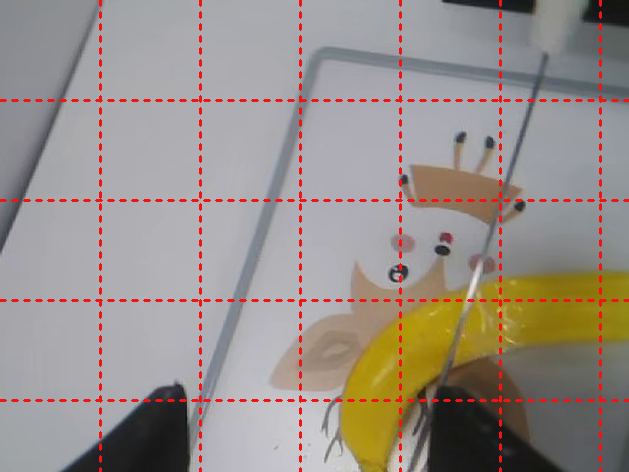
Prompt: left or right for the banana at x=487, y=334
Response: Right

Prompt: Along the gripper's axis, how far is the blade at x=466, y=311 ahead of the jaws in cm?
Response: 16cm

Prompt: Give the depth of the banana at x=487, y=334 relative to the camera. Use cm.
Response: 28cm

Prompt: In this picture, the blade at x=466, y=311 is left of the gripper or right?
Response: Right

